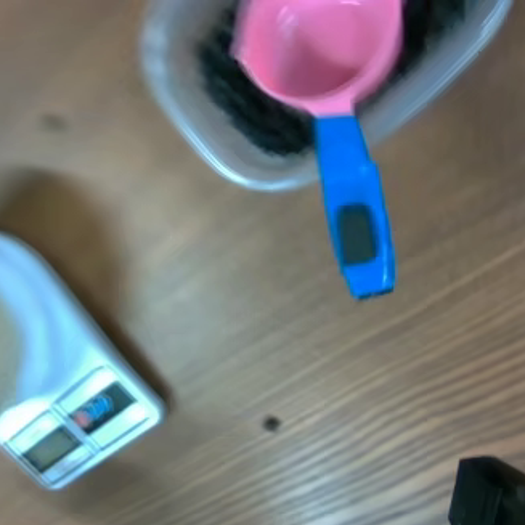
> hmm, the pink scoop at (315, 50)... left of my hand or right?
right
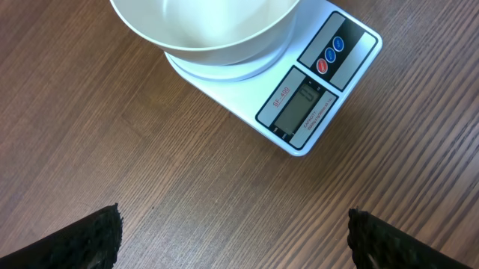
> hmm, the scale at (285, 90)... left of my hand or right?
right
